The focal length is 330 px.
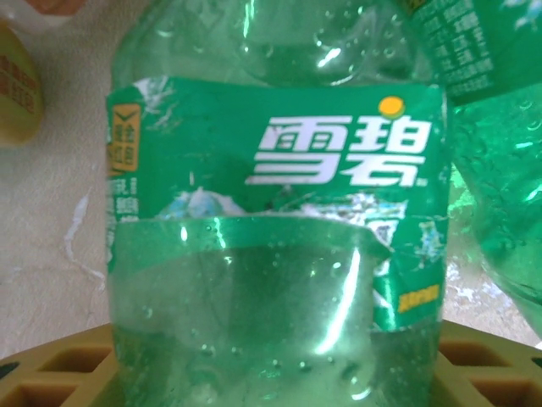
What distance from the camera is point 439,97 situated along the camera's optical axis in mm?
53

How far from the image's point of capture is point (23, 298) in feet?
0.337

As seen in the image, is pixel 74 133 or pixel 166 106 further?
pixel 74 133

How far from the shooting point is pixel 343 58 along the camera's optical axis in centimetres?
5.8

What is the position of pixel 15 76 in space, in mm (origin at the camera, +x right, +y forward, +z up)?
(-59, 76, 29)

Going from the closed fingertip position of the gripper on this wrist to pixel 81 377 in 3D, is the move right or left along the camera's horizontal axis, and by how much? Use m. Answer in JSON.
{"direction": "left", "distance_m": 0.034}

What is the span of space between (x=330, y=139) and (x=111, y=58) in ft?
0.235

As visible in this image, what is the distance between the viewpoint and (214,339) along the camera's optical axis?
5.2 centimetres

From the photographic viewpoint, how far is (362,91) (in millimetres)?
52

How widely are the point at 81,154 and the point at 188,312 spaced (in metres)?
0.067

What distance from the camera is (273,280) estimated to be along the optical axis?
0.169 feet

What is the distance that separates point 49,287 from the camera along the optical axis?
0.102 m

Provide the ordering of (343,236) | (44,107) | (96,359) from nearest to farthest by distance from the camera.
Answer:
(343,236) → (96,359) → (44,107)

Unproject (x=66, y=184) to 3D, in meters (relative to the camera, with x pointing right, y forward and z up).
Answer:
(-0.059, 0.097, 0.005)

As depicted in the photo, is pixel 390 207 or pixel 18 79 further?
pixel 18 79

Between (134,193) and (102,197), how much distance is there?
50 millimetres

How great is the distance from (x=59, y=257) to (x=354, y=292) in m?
0.092

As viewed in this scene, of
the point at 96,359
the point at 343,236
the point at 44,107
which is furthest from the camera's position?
the point at 44,107

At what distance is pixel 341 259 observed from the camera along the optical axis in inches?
2.00

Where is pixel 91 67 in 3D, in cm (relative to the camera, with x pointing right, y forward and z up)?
(-4.9, 9.1, 3.7)

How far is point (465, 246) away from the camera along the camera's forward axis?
105 mm

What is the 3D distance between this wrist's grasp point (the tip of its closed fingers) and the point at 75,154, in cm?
7.4

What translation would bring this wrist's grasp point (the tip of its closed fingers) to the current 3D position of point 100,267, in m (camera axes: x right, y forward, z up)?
(-0.053, 0.008, 0.014)

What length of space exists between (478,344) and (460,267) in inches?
1.80

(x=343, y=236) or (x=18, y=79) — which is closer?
(x=343, y=236)

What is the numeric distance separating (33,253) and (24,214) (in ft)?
0.040
